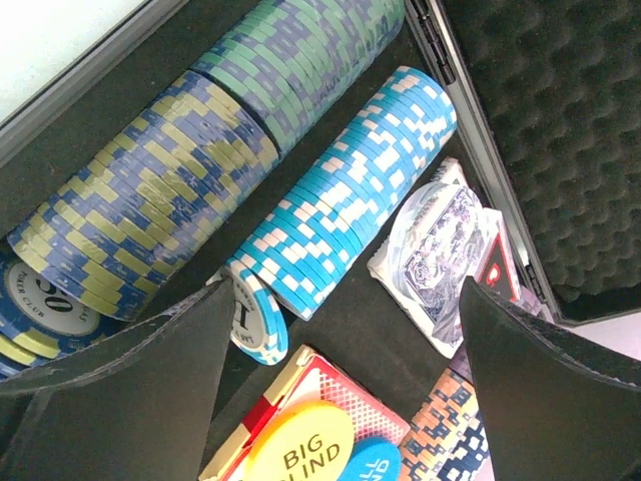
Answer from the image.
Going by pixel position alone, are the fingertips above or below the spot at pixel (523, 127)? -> The fingertips appear below the spot at pixel (523, 127) in the photo.
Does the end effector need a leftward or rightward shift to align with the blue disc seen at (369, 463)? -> Horizontally, the blue disc seen at (369, 463) is offset from the gripper to the right.
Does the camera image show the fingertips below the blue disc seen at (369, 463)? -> No.
